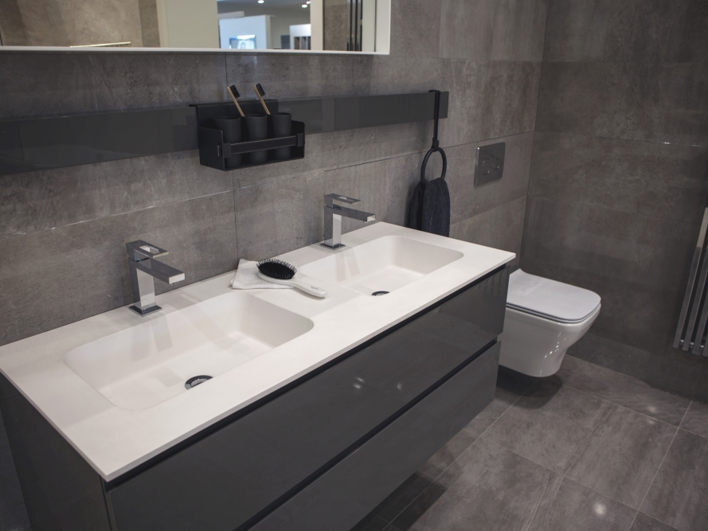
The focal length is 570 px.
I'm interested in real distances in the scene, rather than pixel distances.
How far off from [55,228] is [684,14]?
2.55 metres

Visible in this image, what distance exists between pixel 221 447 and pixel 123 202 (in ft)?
2.15

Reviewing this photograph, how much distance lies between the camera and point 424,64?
7.04ft

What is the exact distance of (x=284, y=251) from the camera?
185cm

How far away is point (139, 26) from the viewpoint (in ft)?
4.17

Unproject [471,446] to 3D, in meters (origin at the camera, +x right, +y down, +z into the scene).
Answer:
(0.47, 0.73, 2.33)

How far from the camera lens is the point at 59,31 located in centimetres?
115

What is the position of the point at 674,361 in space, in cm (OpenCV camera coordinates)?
(154, 46, 279)

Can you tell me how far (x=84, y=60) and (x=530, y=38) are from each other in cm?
214

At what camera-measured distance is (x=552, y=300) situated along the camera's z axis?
2498mm

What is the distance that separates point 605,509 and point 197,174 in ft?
5.83

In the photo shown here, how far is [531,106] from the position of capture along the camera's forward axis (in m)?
2.88

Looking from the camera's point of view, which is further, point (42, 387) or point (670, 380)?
point (670, 380)

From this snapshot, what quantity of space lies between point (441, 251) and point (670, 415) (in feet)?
4.89

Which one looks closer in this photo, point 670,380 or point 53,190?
point 53,190

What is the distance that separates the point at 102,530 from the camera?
98 cm

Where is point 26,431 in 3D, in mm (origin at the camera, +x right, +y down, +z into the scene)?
(-678, 343, 1169)

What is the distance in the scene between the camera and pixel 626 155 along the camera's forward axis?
8.92ft

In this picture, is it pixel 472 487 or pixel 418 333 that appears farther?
pixel 472 487

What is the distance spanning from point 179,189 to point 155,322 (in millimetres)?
353

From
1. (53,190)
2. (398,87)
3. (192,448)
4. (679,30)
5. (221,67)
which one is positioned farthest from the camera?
(679,30)

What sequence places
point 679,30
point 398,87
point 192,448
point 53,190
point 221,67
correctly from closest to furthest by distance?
point 192,448, point 53,190, point 221,67, point 398,87, point 679,30

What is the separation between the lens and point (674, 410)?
263cm
